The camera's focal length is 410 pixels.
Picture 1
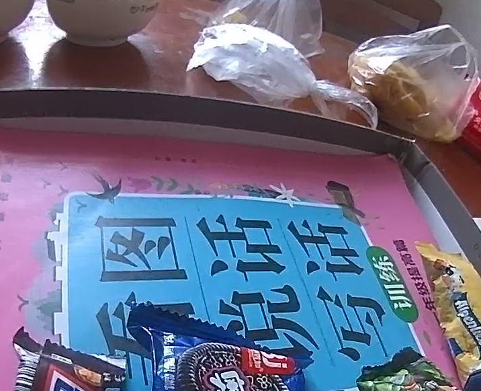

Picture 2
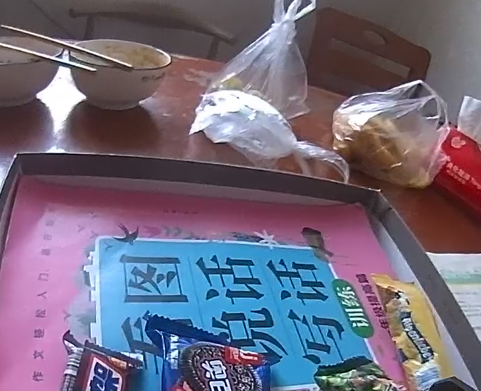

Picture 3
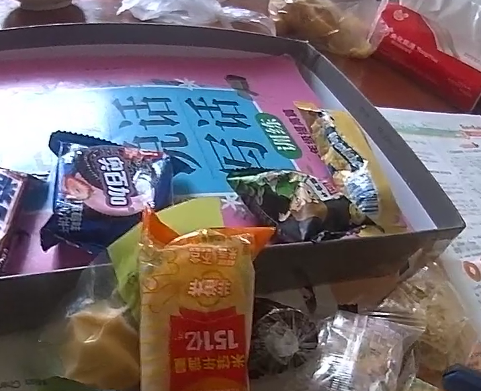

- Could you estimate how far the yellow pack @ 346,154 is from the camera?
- Approx. 24.1 centimeters
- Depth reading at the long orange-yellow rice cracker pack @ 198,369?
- Approx. 11.0 centimeters
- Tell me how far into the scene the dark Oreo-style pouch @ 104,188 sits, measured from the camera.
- Approx. 16.7 centimeters
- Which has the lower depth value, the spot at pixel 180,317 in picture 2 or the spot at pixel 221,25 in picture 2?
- The spot at pixel 180,317 in picture 2
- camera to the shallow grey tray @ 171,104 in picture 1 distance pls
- Approx. 23.7 centimeters
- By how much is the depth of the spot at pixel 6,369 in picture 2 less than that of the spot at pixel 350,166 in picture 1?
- 12.2 centimeters
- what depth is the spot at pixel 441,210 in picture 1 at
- Approx. 26.9 centimeters
